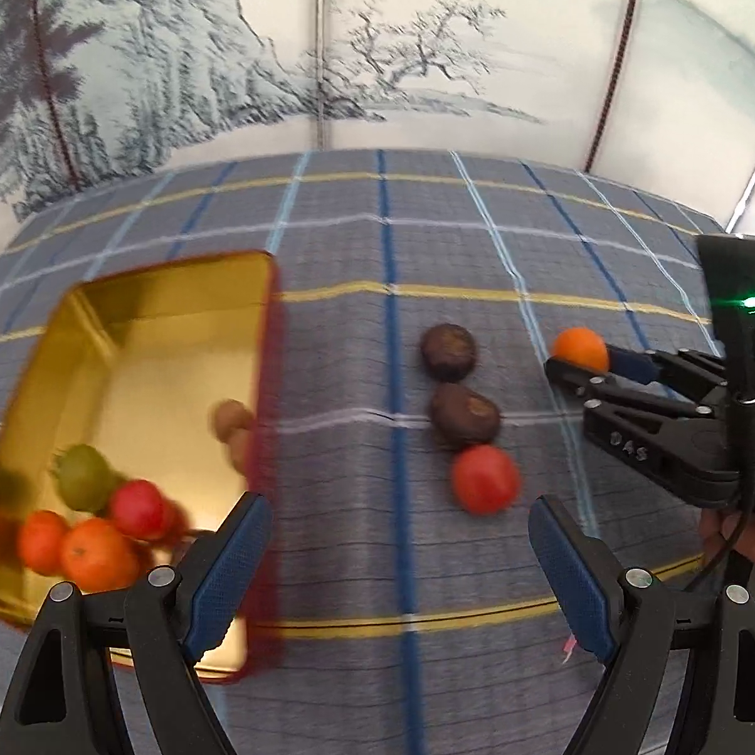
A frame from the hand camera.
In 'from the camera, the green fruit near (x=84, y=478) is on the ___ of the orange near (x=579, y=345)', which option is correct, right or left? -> Left.
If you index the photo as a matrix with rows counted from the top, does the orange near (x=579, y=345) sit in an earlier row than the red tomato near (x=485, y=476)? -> Yes.
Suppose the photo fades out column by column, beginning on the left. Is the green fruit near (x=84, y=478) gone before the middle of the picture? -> Yes.
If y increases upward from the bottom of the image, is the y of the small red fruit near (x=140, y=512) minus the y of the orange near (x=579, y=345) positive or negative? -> Negative.
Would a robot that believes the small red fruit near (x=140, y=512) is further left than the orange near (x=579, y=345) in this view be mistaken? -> No.
